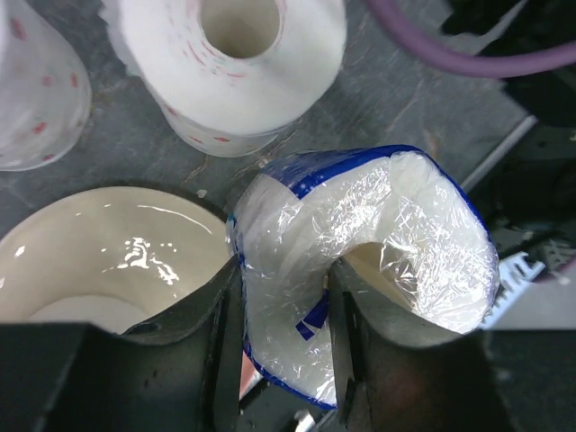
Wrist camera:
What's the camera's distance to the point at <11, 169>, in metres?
0.24 m from the camera.
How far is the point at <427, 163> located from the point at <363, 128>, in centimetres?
roughly 18 cm
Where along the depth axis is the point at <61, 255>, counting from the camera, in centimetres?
I'd say 25 cm.
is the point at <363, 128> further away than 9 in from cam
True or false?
true
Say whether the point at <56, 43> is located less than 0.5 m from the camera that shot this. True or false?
true
